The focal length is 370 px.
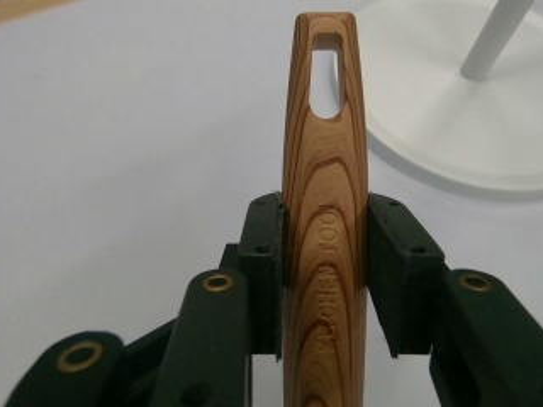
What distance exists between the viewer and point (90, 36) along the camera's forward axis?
1.009ft

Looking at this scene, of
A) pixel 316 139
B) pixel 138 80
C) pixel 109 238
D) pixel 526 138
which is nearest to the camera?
pixel 316 139

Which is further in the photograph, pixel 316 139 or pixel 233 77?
pixel 233 77

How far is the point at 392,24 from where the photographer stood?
303 millimetres

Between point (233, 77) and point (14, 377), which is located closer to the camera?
point (14, 377)

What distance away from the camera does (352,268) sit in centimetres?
9.3

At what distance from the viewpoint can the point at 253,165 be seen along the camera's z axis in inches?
9.37

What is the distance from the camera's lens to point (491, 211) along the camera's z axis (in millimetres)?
219

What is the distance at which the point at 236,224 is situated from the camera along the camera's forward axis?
0.709 ft

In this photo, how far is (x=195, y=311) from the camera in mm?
64

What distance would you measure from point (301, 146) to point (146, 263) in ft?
0.465

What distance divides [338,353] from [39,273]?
18.2 centimetres

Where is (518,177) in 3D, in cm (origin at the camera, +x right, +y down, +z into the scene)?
(15.5, -1.7, 22.3)

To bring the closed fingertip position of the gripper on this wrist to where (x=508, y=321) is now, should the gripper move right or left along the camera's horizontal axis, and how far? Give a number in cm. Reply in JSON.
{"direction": "right", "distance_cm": 2.5}

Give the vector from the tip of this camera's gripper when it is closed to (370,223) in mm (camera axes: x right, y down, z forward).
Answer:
(12, -2, -19)

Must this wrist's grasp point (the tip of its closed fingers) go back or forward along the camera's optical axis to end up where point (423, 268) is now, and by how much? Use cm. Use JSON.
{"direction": "back", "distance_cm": 4.0}

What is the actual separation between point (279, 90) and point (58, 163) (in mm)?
157

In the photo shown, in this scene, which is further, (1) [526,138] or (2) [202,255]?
(1) [526,138]

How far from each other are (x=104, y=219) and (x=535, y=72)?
0.324 m

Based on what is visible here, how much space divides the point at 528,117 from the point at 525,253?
10.6 cm

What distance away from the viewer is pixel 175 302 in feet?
0.637

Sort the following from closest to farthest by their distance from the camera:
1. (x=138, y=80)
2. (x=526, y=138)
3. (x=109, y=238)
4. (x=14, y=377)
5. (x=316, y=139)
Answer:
(x=316, y=139)
(x=14, y=377)
(x=109, y=238)
(x=526, y=138)
(x=138, y=80)

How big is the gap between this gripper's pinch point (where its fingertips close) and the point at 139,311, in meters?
0.123

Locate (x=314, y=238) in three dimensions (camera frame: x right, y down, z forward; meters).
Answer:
(0.011, 0.009, 0.093)

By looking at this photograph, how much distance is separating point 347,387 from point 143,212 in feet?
0.546

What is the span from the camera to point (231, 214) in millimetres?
220

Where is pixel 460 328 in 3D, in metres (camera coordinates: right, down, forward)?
(0.033, 0.021, 0.062)
